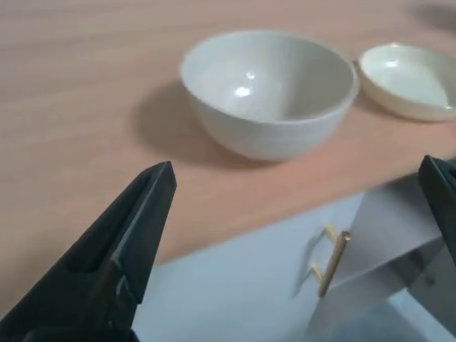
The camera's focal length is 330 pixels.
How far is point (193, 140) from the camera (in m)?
0.323
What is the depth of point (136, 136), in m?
0.320
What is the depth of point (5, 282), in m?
0.219
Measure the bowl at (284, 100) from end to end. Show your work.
True span: about 13.8 cm
Opposite edges: (186, 57), (338, 124)
Apparent span = sqrt((338 - 186)^2 + (124 - 57)^2) = 166 px
